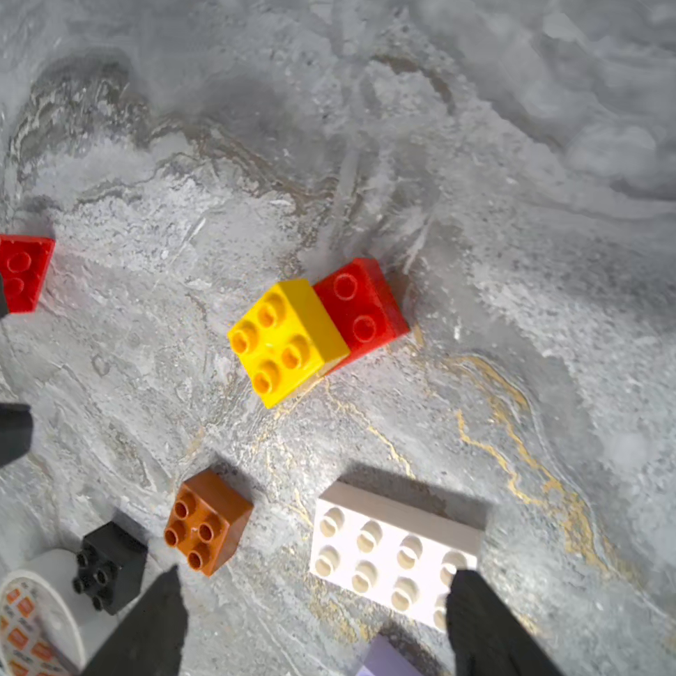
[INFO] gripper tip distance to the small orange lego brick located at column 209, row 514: 0.14m.
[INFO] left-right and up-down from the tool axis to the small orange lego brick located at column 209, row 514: 0.05m to the left and 0.08m down.
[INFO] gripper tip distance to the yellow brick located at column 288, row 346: 0.08m.
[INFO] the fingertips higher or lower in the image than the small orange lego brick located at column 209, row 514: Lower.
